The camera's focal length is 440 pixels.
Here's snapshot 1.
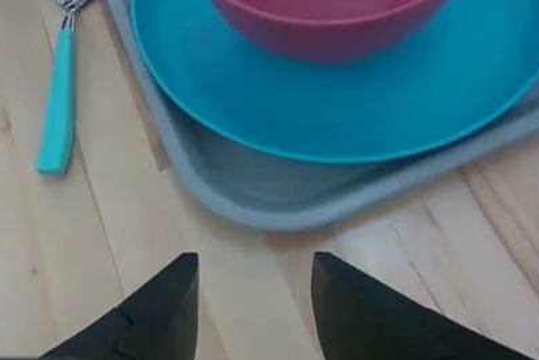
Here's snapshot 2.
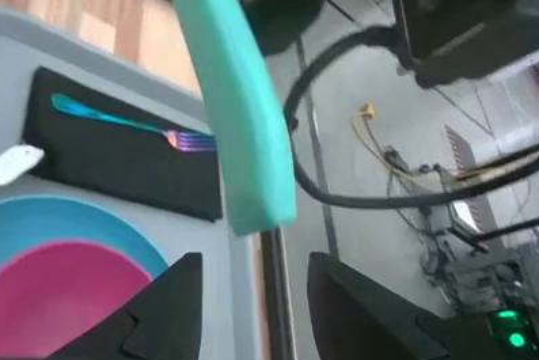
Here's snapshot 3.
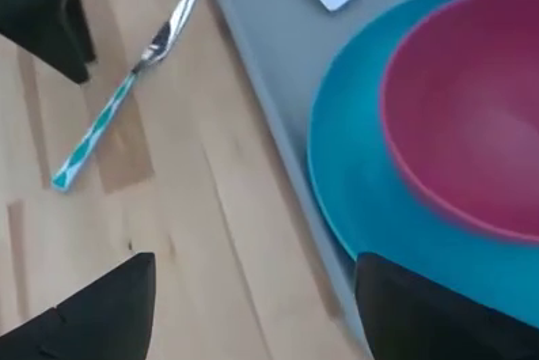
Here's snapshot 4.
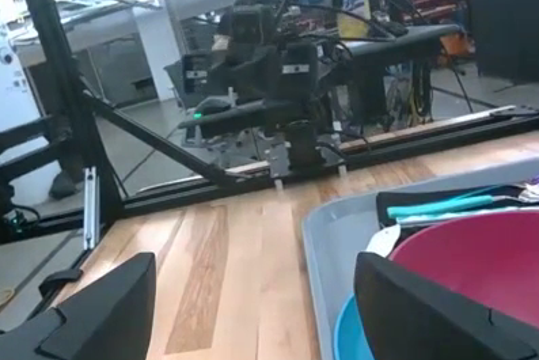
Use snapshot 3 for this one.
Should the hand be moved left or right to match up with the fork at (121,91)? left
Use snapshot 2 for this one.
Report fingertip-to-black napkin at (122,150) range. 38.1 cm
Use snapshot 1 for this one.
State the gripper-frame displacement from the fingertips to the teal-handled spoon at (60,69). left by 11.7 cm, up by 2.9 cm, forward by 21.8 cm
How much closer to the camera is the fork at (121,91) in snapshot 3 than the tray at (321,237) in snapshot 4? 14.1 cm
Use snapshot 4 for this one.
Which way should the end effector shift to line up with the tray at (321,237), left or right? right
